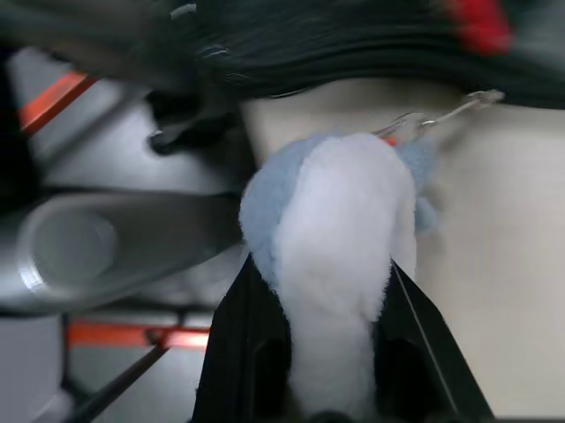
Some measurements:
Of the point at (258, 190) and the point at (259, 107), the lower depth value goes to the point at (258, 190).
Of the point at (245, 283) and the point at (102, 263), the lower depth value goes to the point at (245, 283).
The point at (334, 250) is at a depth of 6.3 centimeters.
